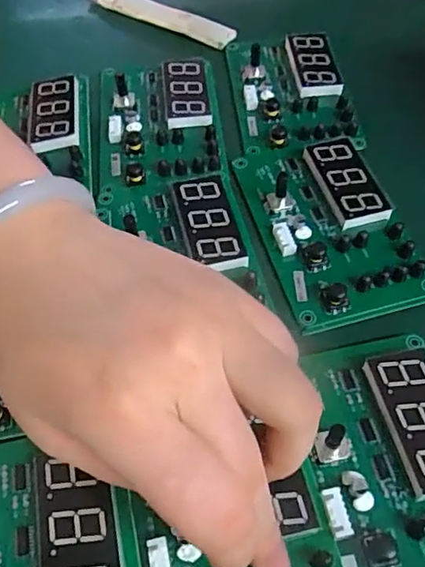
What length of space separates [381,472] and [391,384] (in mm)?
37

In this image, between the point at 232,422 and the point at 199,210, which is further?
the point at 199,210

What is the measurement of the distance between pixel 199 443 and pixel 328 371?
0.378ft

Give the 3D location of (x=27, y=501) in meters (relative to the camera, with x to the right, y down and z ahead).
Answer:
(-0.073, 0.086, 0.214)

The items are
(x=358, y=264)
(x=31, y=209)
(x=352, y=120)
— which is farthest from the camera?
(x=352, y=120)

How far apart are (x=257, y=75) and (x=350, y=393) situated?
0.232 m

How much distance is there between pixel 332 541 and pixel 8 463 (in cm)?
13.3

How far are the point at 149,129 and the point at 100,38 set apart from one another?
13.6 centimetres

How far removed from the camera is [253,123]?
0.348 meters

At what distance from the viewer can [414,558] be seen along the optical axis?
0.207 meters

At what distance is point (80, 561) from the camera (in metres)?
0.195

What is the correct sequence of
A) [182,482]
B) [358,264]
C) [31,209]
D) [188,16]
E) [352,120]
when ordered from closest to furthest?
[182,482] < [31,209] < [358,264] < [352,120] < [188,16]

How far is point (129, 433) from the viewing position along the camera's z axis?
14.2 centimetres

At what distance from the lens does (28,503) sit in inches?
8.41

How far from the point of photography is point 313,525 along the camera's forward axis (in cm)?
20.2

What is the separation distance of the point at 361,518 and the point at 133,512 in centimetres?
9.0

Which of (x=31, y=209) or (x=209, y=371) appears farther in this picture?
(x=31, y=209)

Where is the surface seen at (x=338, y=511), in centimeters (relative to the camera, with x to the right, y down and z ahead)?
(4.9, 8.9, 21.1)

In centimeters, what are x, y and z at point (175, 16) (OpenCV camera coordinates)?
(-2.8, -20.5, 41.0)

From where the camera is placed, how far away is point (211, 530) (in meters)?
0.141

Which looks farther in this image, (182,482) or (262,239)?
(262,239)

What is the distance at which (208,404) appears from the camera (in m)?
0.154

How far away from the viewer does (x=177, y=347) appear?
152 millimetres
